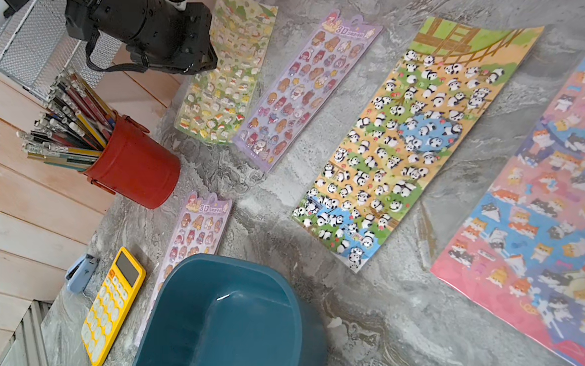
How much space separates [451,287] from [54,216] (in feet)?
2.272

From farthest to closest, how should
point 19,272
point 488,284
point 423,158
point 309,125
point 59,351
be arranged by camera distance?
point 19,272 > point 59,351 > point 309,125 > point 423,158 > point 488,284

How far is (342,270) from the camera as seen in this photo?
292mm

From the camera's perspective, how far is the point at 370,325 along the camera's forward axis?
0.260m

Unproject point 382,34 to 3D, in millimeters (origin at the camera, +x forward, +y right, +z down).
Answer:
(391, 93, -148)

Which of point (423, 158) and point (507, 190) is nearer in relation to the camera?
point (507, 190)

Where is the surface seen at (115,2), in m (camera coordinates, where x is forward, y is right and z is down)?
(0.283, -0.156, -0.146)

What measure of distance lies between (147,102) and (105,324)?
39.4 centimetres

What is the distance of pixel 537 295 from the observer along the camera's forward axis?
21.9 cm

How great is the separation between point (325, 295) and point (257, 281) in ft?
0.197

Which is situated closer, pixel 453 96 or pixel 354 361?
pixel 354 361

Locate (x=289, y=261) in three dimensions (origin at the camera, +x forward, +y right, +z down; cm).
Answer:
(32.5, -0.5, 7.2)

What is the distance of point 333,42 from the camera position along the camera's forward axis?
0.432 meters

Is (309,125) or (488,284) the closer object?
(488,284)

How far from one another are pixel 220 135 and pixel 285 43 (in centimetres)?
15.2

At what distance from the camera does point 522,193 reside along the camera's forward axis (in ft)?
0.815

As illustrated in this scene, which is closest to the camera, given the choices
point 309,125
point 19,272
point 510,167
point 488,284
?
point 488,284

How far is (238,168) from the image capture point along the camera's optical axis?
431 millimetres

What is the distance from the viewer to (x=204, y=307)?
33.5 centimetres

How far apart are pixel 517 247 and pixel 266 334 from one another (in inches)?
7.88

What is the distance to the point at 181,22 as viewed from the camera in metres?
0.350

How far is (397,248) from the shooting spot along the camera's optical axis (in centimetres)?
27.6

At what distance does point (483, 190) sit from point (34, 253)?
74.9 cm
